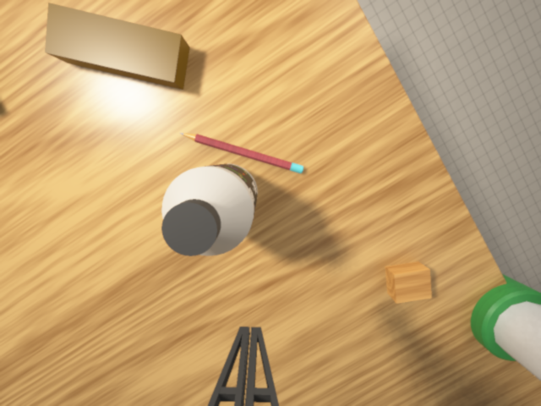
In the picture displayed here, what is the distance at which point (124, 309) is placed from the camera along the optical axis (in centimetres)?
31.5

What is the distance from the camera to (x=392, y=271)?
298 millimetres

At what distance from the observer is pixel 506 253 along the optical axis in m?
1.076

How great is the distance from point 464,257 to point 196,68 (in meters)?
0.364

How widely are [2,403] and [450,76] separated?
136.1 cm

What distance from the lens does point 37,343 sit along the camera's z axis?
0.321 meters

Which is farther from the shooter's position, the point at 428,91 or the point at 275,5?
the point at 428,91

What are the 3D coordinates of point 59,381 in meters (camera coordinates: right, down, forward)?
(-0.260, 0.221, 0.330)

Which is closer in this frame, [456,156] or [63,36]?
[63,36]

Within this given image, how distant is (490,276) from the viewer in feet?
1.037

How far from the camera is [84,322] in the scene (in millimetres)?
317

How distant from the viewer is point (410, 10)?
3.023 ft

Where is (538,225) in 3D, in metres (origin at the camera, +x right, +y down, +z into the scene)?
(1.062, 0.089, 1.058)

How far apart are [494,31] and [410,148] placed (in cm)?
105.6

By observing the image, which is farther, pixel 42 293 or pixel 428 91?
pixel 428 91

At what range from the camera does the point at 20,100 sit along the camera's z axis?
0.275 m

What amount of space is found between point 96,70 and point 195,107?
0.105 meters
